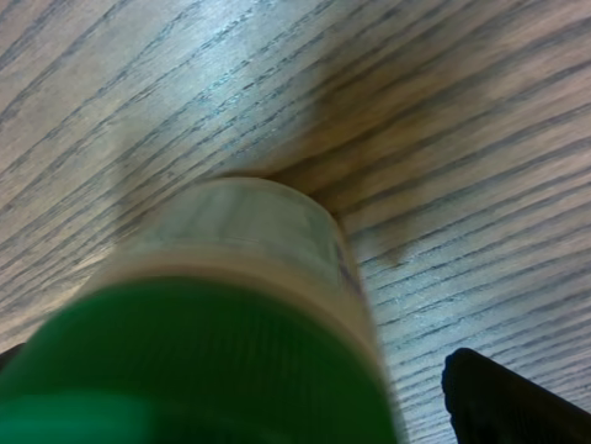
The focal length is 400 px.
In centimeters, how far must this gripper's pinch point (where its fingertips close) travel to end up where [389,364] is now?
6.0

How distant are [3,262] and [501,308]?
16.1 centimetres

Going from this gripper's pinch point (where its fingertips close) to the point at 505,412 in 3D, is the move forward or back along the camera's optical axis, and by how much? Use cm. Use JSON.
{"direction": "back", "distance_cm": 1.7}

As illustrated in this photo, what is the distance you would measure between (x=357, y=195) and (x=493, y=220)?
0.125ft

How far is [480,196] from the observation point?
114 mm

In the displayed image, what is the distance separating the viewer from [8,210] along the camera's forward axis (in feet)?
0.388

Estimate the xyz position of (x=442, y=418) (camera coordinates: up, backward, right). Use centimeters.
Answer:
(-6.8, -14.4, 5.1)

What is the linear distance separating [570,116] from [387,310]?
71 millimetres

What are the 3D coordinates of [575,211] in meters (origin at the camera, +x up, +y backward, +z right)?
(0.003, -0.116, 0.075)

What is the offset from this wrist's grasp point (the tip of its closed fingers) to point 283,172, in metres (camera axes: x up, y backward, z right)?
(0.048, -0.018, 0.006)

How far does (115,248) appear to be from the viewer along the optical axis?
0.121 metres

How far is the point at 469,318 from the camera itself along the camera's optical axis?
129 mm

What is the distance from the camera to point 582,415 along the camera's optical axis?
0.225ft

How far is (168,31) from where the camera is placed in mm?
99

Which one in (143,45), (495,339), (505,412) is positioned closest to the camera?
(505,412)

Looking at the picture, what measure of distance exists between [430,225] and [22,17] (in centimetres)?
12.5

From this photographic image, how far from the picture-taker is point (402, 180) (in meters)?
0.113

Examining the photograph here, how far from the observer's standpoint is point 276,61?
0.102m

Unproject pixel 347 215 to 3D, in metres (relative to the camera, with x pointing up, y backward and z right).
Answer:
(0.002, -0.117, 0.015)

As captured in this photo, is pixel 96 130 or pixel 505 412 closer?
pixel 505 412

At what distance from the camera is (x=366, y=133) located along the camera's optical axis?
108mm

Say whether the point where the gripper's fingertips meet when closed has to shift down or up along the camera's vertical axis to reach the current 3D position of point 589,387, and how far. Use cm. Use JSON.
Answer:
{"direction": "down", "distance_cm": 1.9}

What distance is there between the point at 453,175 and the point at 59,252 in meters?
0.122

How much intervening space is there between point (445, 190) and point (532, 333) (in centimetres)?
5.6

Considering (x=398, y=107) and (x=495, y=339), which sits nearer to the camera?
(x=398, y=107)

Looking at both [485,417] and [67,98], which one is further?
[67,98]

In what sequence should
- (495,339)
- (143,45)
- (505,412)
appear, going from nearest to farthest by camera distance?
1. (505,412)
2. (143,45)
3. (495,339)
